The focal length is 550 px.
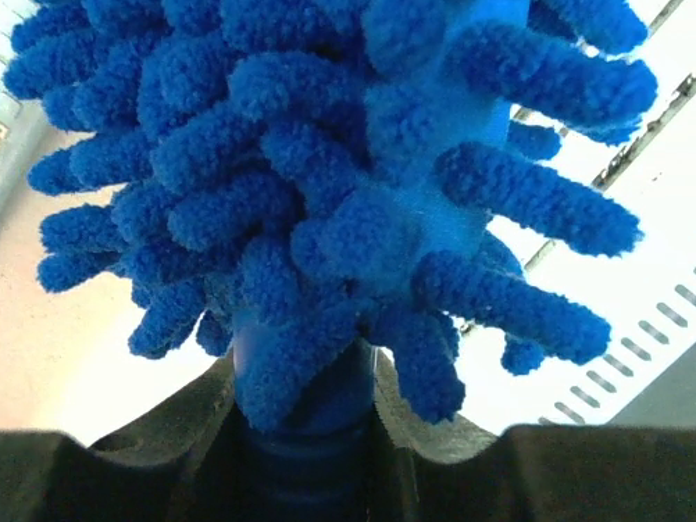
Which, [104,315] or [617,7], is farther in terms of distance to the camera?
[104,315]

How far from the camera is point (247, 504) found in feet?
0.310

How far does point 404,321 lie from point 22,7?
0.788 ft

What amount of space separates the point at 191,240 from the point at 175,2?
30mm

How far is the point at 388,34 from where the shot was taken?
2.44 inches

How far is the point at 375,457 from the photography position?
0.091 meters

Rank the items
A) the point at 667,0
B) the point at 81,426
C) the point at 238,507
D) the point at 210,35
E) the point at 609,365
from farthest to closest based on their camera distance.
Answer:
the point at 81,426 → the point at 609,365 → the point at 667,0 → the point at 238,507 → the point at 210,35

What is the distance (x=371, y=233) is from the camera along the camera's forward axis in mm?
66

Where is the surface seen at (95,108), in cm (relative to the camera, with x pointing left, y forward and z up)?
(3.5, 7.3, 2.1)

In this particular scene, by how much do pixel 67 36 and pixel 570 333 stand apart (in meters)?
0.079

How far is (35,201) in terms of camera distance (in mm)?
260

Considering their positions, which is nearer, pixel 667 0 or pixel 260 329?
pixel 260 329

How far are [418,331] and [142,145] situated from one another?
4.6 cm

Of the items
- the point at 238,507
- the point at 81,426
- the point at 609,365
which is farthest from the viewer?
the point at 81,426

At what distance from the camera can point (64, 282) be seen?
88 mm

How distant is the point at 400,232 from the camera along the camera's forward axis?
0.068 metres

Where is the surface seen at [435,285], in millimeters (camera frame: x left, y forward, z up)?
(-11, 73, -3)

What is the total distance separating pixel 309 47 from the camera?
6.8 centimetres

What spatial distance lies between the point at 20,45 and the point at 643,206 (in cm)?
24.8

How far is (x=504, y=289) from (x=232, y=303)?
4.1cm

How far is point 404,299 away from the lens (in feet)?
0.248

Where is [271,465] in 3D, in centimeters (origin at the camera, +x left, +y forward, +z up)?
(1.3, 9.0, -3.5)
